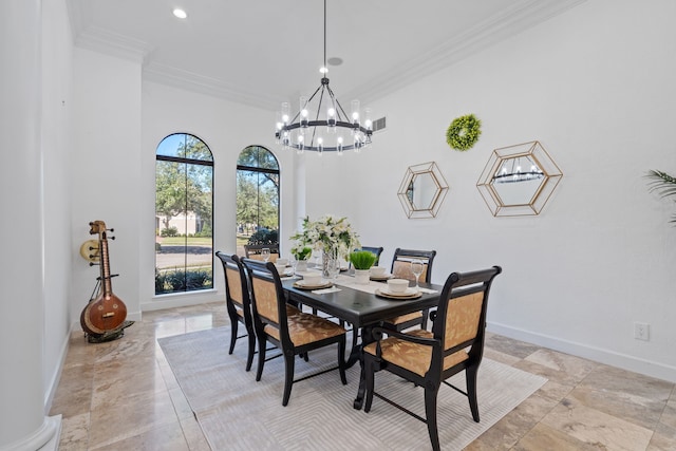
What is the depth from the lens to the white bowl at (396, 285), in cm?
219.7
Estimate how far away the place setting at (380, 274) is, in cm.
290.2
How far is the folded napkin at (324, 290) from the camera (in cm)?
236.7
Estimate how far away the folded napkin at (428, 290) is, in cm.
237.9
